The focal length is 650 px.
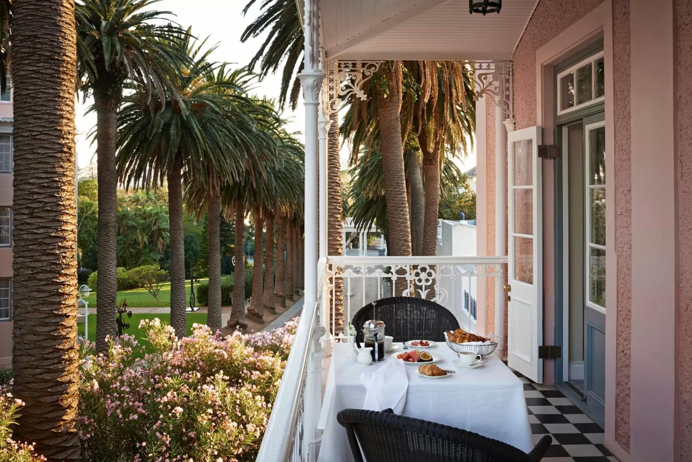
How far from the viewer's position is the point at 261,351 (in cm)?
1141

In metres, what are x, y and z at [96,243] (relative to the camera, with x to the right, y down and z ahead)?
(-22.74, 1.10, 59.03)

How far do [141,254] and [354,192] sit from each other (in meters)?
33.1

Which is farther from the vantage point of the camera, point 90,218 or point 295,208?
point 90,218

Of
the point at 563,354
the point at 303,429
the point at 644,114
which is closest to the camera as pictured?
the point at 303,429

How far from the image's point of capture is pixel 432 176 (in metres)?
18.6

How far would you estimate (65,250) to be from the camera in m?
8.04

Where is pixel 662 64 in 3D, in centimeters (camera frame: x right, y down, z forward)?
(180, -94, 368)

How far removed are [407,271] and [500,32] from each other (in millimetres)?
2694

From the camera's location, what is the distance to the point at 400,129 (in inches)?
609

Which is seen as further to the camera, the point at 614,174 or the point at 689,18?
the point at 614,174

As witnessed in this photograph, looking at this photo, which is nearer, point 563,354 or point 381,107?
point 563,354

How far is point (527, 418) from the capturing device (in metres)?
3.42

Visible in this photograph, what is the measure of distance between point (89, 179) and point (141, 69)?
152ft

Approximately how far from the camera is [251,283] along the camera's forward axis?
4728cm

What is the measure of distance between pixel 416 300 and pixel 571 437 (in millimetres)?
1513

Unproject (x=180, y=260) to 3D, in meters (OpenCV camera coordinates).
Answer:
(-5.20, 0.92, 20.41)

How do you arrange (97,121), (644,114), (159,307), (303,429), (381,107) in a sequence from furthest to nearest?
(159,307)
(97,121)
(381,107)
(644,114)
(303,429)

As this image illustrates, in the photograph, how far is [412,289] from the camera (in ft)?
24.1

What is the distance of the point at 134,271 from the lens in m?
51.3

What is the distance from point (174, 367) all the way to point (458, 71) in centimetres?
884

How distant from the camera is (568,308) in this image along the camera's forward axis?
19.7ft

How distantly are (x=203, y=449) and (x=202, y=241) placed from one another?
5347 centimetres
